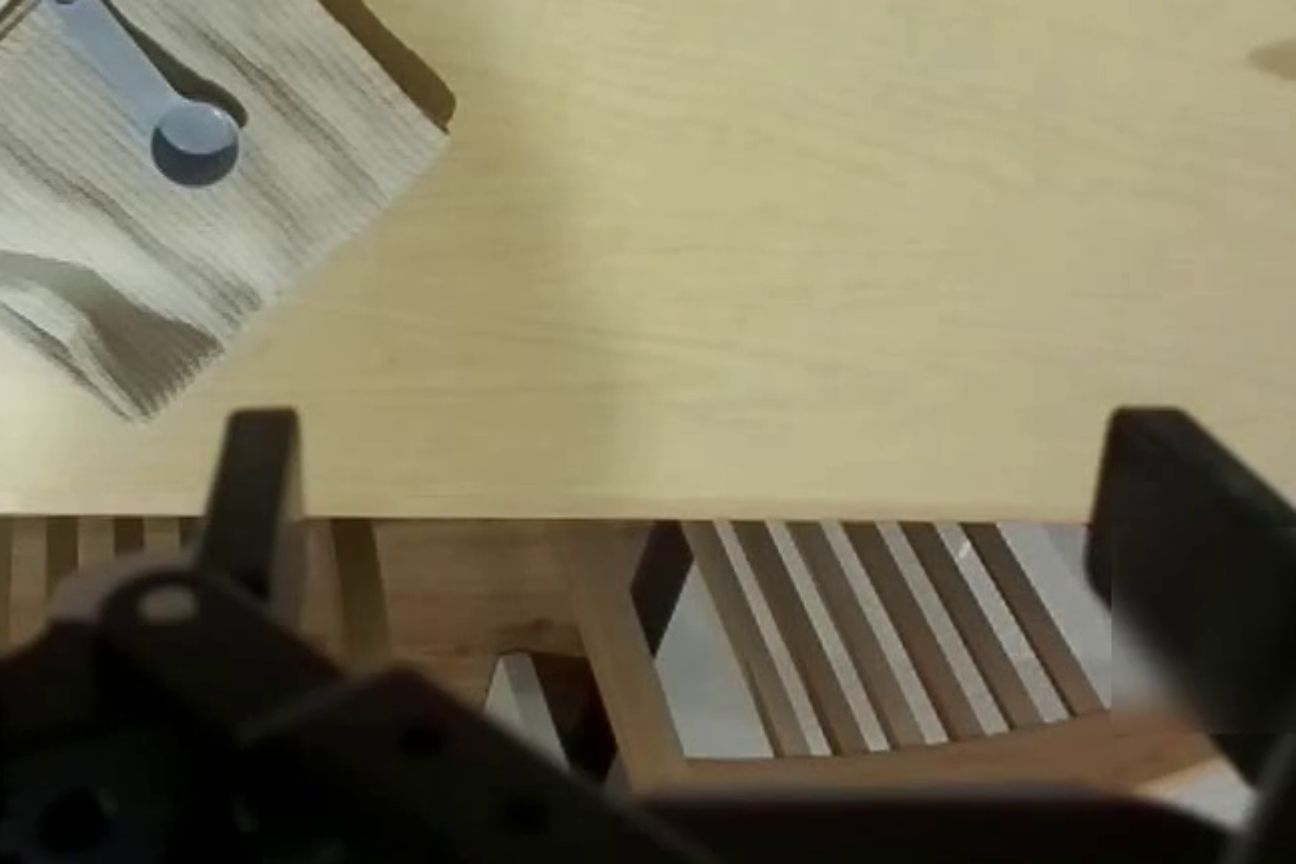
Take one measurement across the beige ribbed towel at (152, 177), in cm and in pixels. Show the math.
Real size: about 18.5 cm
Endpoints: (2, 12), (268, 304)
Size in pixels = sqrt((268 - 2)^2 + (304 - 12)^2) = 395 px
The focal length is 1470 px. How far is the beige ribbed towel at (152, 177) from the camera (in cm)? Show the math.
Depth = focal length * real size / size in pixels = 1470 * 18.5 / 395 = 68.8 cm
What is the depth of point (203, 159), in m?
0.663
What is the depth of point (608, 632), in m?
1.051
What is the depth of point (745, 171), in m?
0.756
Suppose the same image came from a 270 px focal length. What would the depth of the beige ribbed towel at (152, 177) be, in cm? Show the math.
Depth = focal length * real size / size in pixels = 270 * 18.5 / 395 = 12.6 cm
